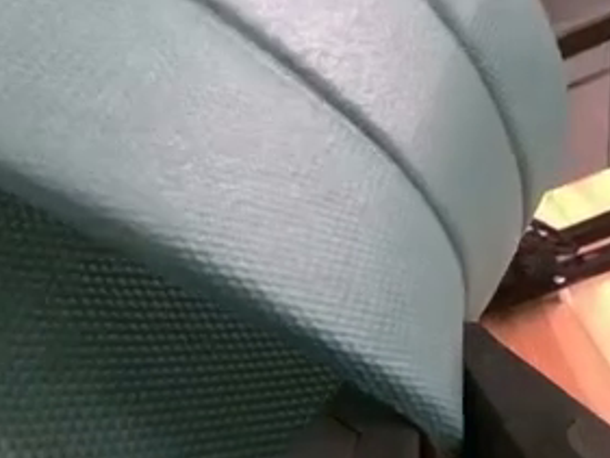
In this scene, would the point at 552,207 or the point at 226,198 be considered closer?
the point at 226,198

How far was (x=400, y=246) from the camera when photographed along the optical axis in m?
0.086

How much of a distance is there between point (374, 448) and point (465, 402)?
0.021m

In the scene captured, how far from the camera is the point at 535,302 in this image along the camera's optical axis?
0.717 m

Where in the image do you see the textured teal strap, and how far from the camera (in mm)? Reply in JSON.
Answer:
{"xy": [100, 168], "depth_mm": 73}

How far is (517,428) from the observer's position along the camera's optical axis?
0.227 ft

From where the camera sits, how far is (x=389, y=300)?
0.082 meters

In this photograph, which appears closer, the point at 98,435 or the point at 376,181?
the point at 376,181

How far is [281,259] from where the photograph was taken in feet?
0.249

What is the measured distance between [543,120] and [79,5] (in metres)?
0.073

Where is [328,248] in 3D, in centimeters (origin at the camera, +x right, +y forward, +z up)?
(0.3, 7.9, -0.2)

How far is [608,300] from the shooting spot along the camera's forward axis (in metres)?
0.676

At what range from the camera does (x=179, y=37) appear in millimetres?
81

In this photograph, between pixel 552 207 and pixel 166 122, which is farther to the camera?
pixel 552 207

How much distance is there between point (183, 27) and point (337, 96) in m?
0.019

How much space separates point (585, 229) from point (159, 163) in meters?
0.758

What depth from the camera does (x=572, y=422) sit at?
7.0cm

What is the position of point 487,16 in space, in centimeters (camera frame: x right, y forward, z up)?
(2.7, 10.1, 3.1)
